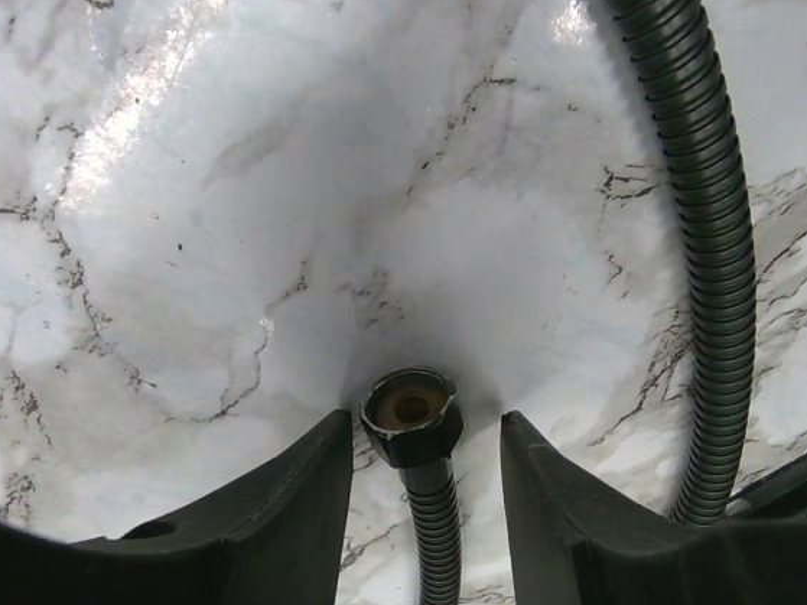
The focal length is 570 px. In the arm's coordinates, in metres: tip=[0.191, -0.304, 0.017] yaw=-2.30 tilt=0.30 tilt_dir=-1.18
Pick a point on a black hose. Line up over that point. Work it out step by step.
Black hose: at (433, 497)
Where the gripper would land: (427, 420)
Error right in the image ≈ 0.001 m
Error up in the image ≈ -0.021 m
Image right, in the arm's axes = (cos(yaw), sin(yaw)) = (cos(-2.30), sin(-2.30)) = (-0.666, -0.746)
Image up, in the arm's axes = (-sin(yaw), cos(yaw)) = (0.746, -0.666)
Move = error right × image right + error up × image up = 0.001 × (-0.666, -0.746) + (-0.021) × (0.746, -0.666) = (-0.016, 0.013) m
Goal = tip + move = (0.191, -0.304) + (-0.016, 0.013) = (0.175, -0.291) m
Distance to move = √((-0.016)² + 0.013²) = 0.021 m
Already lined up (within 0.02 m)? 0.021 ≥ 0.02, so no
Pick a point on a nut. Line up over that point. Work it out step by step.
Nut: at (410, 413)
Where the gripper would land: (427, 420)
Error right in the image ≈ -0.005 m
Error up in the image ≈ 0.008 m
Image right, in the arm's axes = (cos(yaw), sin(yaw)) = (cos(-2.30), sin(-2.30)) = (-0.666, -0.746)
Image up, in the arm's axes = (-sin(yaw), cos(yaw)) = (0.746, -0.666)
Move = error right × image right + error up × image up = -0.005 × (-0.666, -0.746) + 0.008 × (0.746, -0.666) = (0.009, -0.002) m
Goal = tip + move = (0.191, -0.304) + (0.009, -0.002) = (0.200, -0.306) m
Distance to move = √(0.009² + (-0.002)²) = 0.009 m
Already lined up (within 0.02 m)? 0.009 < 0.02, so yes
